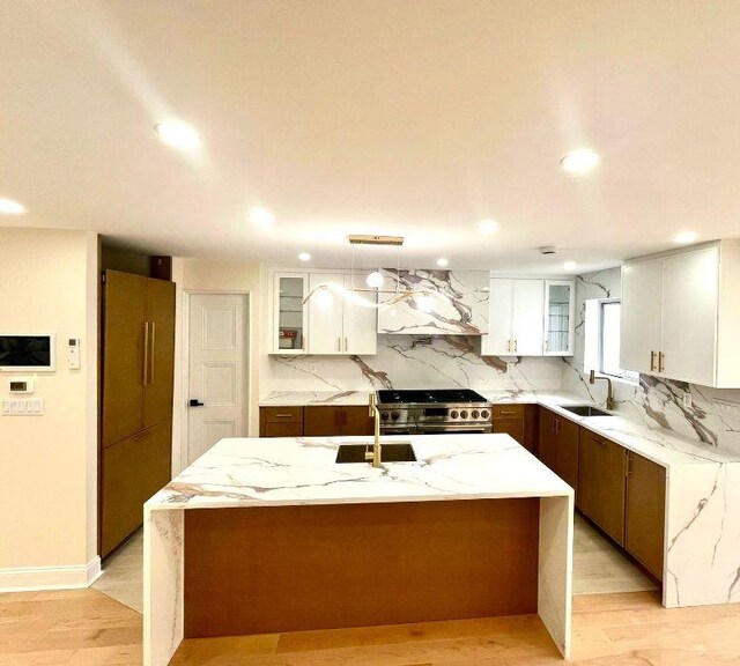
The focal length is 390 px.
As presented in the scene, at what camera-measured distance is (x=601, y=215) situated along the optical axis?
2.00m

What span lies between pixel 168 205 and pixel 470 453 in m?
2.14

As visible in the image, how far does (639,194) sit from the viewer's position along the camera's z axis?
1.68m

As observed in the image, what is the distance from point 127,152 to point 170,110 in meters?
0.38

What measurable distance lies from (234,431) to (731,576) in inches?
155

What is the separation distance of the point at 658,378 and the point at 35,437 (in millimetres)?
4587

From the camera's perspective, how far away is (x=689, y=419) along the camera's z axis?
9.48 ft

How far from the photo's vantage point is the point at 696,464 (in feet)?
7.70

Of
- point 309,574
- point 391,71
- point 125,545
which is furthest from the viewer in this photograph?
point 125,545

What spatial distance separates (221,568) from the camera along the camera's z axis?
200 cm

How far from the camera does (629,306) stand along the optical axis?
3250 millimetres

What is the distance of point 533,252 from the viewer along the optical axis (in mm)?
3082

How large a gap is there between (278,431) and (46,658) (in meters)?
2.11

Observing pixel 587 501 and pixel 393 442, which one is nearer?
pixel 393 442

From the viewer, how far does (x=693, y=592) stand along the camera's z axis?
91.7 inches

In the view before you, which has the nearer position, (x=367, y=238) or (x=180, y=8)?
(x=180, y=8)

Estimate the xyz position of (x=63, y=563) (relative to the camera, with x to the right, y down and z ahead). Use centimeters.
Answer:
(-196, 148, 248)

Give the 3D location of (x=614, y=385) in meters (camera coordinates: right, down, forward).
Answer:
(2.36, 0.51, 3.75)

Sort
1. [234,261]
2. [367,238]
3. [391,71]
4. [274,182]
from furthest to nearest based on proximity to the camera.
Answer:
1. [234,261]
2. [367,238]
3. [274,182]
4. [391,71]

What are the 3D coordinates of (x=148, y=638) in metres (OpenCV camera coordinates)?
(-0.94, 1.29, 1.64)

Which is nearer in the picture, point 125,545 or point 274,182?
point 274,182

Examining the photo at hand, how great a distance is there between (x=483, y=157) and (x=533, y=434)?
345 centimetres

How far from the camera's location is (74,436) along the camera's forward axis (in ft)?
8.22
